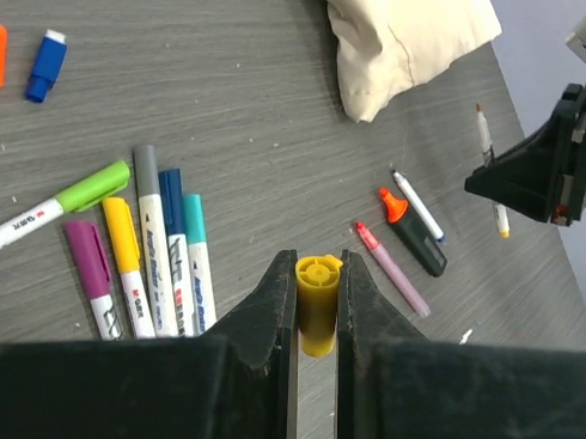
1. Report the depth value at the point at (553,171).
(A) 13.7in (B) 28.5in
(A) 13.7in
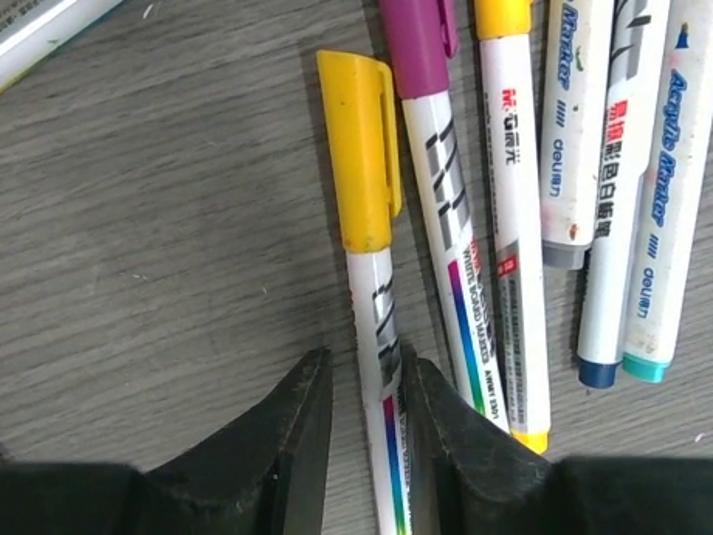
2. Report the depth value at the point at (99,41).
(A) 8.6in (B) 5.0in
(B) 5.0in
